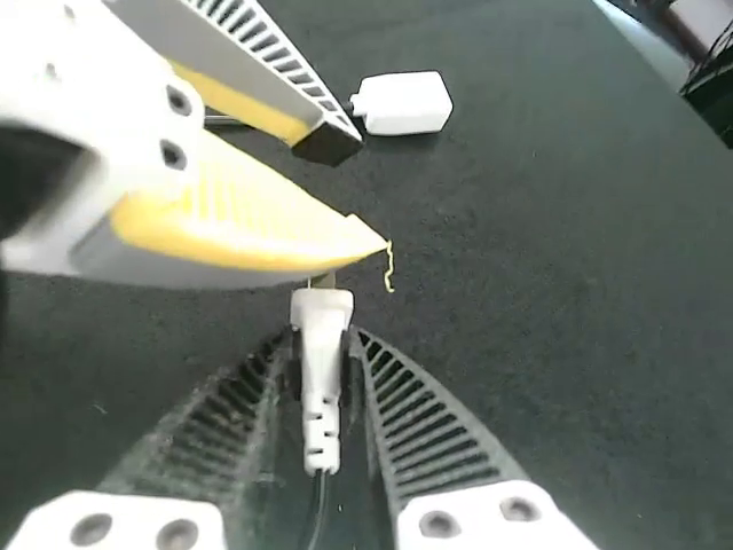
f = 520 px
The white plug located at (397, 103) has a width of 3.3 cm.
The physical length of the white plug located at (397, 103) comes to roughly 5.4 cm.
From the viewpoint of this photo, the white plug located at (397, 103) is 28.4 cm away.
